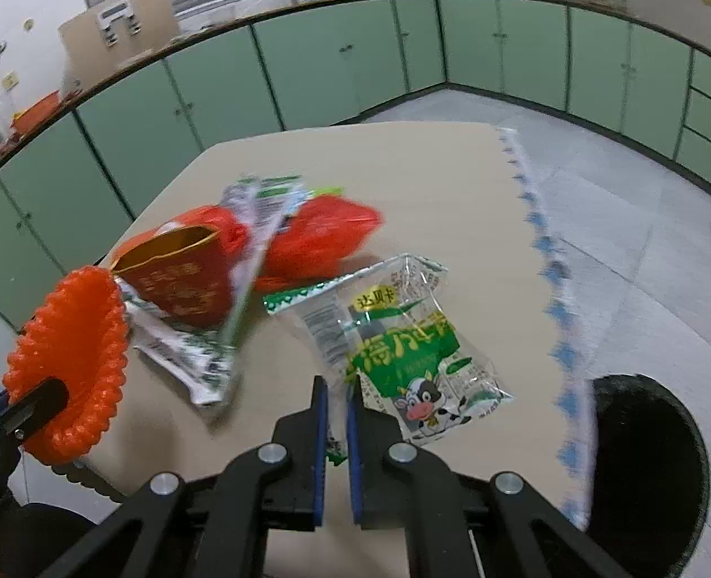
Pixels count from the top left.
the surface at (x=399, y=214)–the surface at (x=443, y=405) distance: 26.8cm
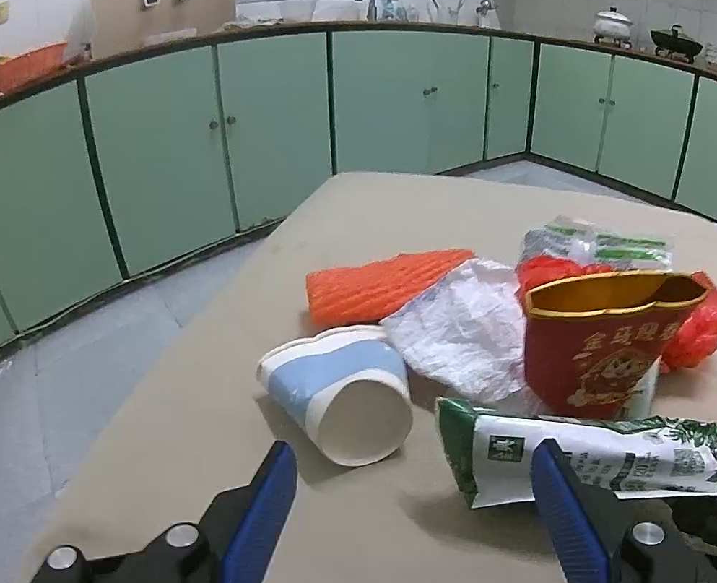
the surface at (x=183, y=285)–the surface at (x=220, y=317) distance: 114.5cm
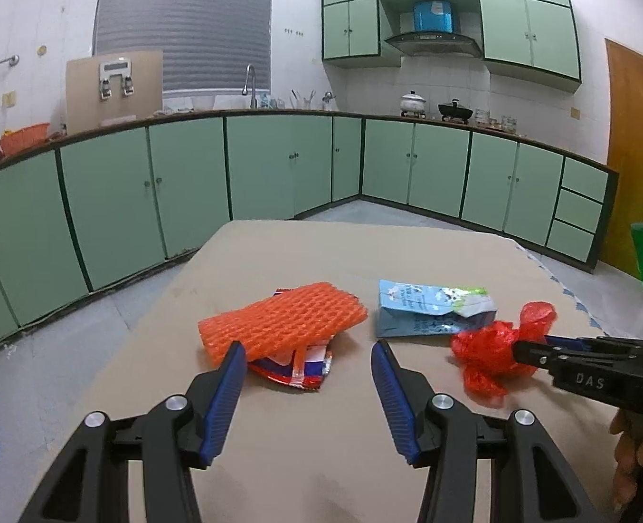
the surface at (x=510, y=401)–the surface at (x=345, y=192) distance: 229.1cm
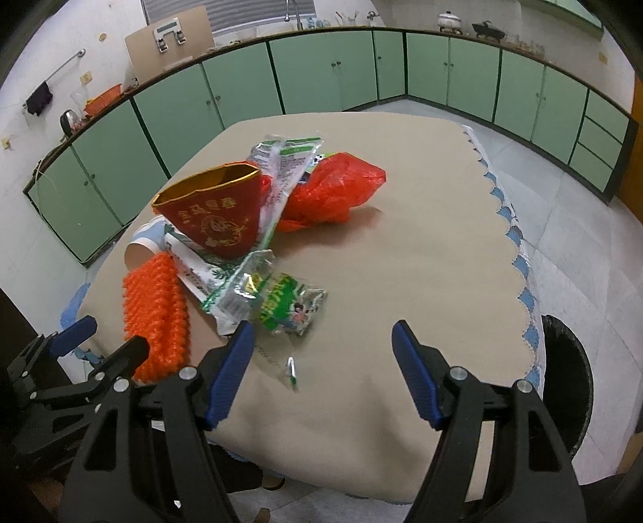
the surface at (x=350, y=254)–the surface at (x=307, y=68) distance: 167.9cm
